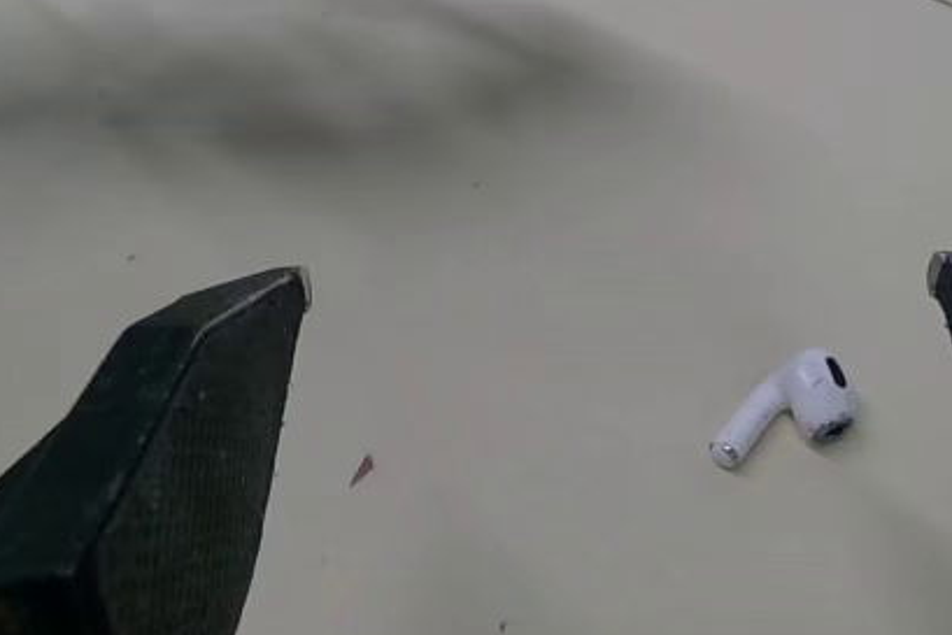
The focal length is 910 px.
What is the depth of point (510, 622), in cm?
14.2
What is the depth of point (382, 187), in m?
0.238
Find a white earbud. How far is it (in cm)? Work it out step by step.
Position in the image: (811, 384)
Edge pixels: (711, 449), (846, 382)
Span in pixels = sqrt((846 - 711)^2 + (449 - 382)^2) = 151 px
Real span ≈ 3.0 cm
Distance = focal length * real span / span in pixels = 910 * 3.0 / 151 = 18.1 cm
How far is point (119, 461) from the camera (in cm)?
6.2
